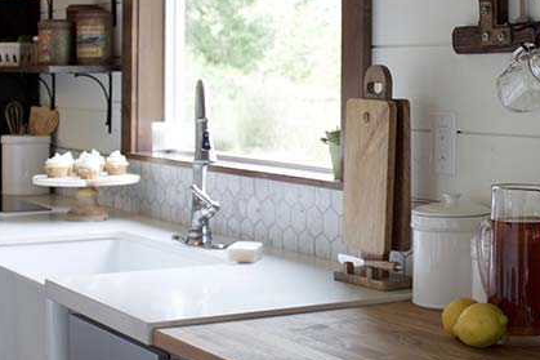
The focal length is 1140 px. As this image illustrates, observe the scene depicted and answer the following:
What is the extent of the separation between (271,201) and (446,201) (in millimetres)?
840

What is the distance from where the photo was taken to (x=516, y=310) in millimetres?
1855

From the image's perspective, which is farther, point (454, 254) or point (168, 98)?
point (168, 98)

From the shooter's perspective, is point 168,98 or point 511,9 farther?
point 168,98

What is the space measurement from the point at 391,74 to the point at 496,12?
368mm

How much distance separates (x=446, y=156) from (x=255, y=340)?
0.64m

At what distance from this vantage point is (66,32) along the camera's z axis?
374cm

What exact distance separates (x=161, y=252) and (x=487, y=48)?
121 cm

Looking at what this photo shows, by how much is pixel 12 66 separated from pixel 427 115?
2.12 meters

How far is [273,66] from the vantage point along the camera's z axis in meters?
3.12

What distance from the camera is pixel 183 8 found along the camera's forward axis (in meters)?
3.54

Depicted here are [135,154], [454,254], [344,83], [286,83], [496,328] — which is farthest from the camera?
[135,154]

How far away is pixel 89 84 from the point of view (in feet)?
13.0

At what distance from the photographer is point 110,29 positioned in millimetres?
3722

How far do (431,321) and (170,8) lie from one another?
1839 mm

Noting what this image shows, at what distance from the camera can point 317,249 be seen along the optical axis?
273 centimetres

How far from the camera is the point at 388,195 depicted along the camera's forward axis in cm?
228

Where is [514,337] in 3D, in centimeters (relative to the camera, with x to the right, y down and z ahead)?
(40, 25, 184)

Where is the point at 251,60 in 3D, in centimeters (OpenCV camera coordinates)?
(-5, -34, 322)

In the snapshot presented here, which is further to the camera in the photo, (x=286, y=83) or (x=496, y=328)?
(x=286, y=83)

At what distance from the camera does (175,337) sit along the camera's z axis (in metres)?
1.91

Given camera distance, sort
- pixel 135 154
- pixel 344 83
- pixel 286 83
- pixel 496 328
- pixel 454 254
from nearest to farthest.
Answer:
pixel 496 328
pixel 454 254
pixel 344 83
pixel 286 83
pixel 135 154

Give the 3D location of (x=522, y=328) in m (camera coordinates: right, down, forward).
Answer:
(0.41, 0.24, 1.84)
